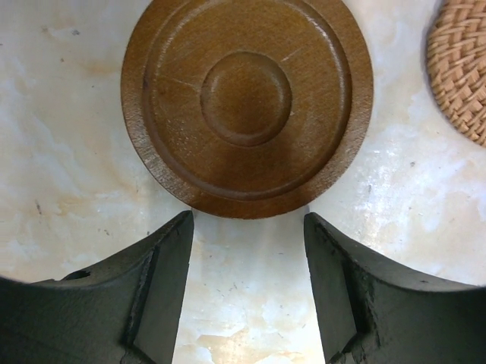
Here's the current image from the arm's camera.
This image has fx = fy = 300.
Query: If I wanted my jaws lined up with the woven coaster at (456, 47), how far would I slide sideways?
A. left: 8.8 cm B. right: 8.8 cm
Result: B. right: 8.8 cm
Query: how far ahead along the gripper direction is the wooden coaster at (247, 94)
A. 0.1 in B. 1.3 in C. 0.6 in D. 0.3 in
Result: B. 1.3 in
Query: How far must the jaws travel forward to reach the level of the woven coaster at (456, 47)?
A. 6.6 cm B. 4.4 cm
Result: B. 4.4 cm
